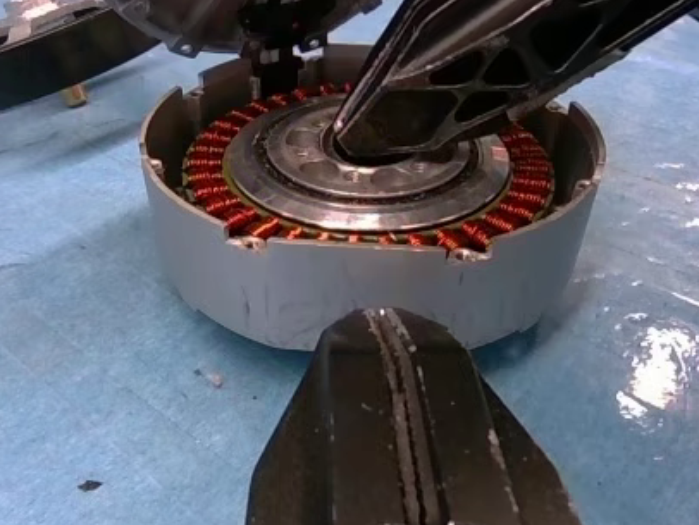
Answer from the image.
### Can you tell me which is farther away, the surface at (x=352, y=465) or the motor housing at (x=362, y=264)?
I'd go with the motor housing at (x=362, y=264).

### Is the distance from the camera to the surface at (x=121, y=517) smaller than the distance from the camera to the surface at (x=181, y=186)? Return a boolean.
true

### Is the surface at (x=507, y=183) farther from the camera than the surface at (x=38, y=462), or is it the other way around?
The surface at (x=507, y=183) is further.

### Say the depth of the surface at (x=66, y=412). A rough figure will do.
5 inches.

